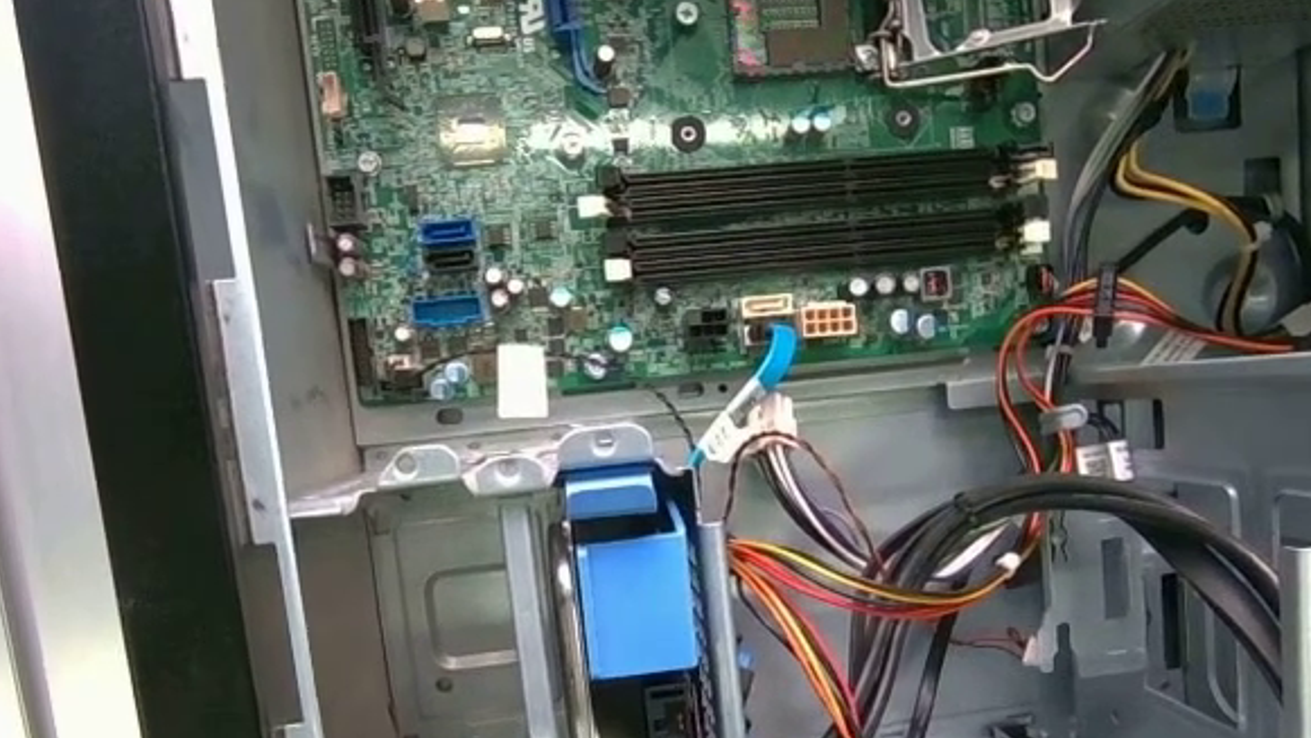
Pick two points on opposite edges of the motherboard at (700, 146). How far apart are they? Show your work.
Real size ≈ 25.2 cm
Edge pixels: (326, 174), (1039, 121)
Size in the image = √((1039 - 326)² + (174 - 121)²) = 715 px
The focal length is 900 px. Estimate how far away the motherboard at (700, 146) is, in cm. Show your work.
Distance = focal length · real size / size in the image = 900 · 25.2 / 715 = 31.7 cm
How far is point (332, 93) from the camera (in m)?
0.296
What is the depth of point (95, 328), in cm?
14.3
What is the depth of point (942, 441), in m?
0.342
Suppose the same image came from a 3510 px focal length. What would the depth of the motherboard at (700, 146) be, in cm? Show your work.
Distance = focal length · real size / size in the image = 3510 · 25.2 / 715 = 123.7 cm
